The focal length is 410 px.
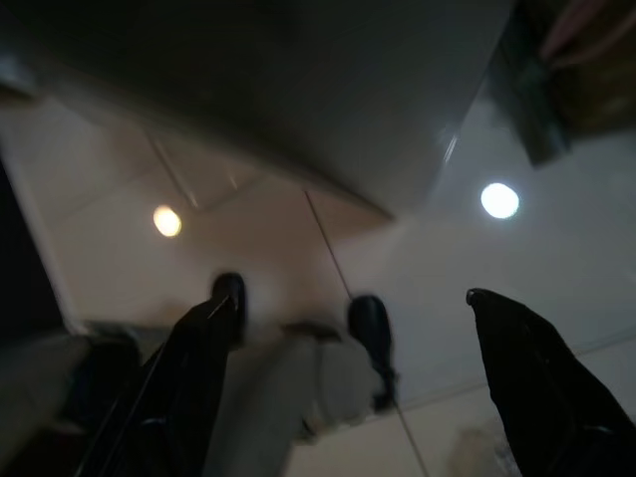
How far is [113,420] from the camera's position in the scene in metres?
0.069

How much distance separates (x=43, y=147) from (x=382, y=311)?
84.9cm

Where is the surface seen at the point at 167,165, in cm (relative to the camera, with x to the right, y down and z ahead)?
(-30.2, -14.7, 78.8)

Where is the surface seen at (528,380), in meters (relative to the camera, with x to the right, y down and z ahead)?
(0.044, 0.030, 0.082)

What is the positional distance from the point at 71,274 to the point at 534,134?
90.9cm

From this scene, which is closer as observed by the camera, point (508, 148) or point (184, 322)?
point (184, 322)

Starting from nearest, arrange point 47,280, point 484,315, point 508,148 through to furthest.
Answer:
point 484,315 → point 508,148 → point 47,280

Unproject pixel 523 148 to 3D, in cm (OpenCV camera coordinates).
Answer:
(31.7, -13.9, 60.7)

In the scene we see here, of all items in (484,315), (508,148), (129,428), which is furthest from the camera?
(508,148)

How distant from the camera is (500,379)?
94 mm

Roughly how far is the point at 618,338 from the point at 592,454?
0.641 metres

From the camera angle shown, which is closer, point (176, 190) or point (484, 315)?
point (484, 315)

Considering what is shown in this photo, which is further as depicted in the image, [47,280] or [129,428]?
[47,280]

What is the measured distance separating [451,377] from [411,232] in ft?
0.783

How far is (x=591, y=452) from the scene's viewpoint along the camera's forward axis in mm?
67

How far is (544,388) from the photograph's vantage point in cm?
7.7

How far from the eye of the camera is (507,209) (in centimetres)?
61.1

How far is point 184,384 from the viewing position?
0.251 feet

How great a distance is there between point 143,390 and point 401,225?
1.962ft

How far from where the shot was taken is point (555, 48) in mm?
444

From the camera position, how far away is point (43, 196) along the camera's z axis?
0.876m

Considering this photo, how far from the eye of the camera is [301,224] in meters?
0.684

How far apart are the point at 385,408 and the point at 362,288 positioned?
20.6 cm
